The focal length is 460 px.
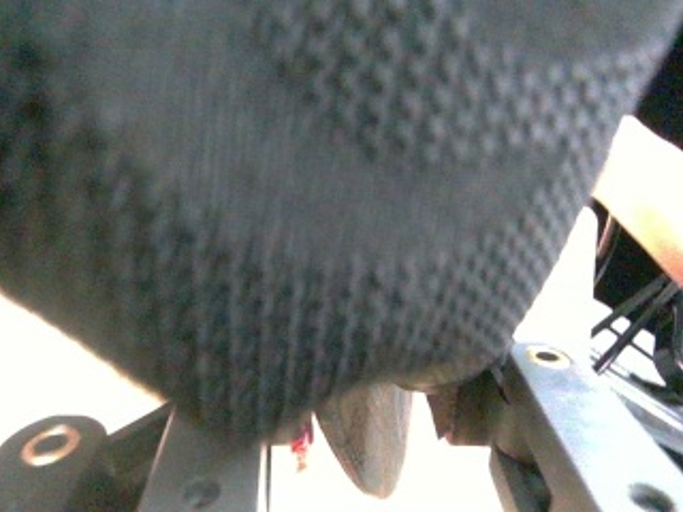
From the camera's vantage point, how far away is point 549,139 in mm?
54

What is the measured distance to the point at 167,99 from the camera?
0.139ft

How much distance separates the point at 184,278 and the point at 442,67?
0.112ft

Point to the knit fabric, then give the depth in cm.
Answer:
(272, 193), 4.8 cm

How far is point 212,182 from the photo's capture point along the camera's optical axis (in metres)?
0.046

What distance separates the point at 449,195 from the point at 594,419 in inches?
1.41

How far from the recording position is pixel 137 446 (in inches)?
2.52

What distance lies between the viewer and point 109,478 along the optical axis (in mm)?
59

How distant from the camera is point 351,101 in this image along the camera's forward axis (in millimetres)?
47

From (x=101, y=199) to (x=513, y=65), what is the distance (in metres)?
0.043

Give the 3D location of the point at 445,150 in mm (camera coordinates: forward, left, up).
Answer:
(51, -11, 12)

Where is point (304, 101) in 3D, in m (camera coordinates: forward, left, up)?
(0.047, 0.004, 0.016)

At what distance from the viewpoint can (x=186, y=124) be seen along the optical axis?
0.044m

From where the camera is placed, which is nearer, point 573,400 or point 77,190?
point 77,190

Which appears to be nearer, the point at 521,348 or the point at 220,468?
the point at 220,468

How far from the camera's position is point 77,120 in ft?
0.129
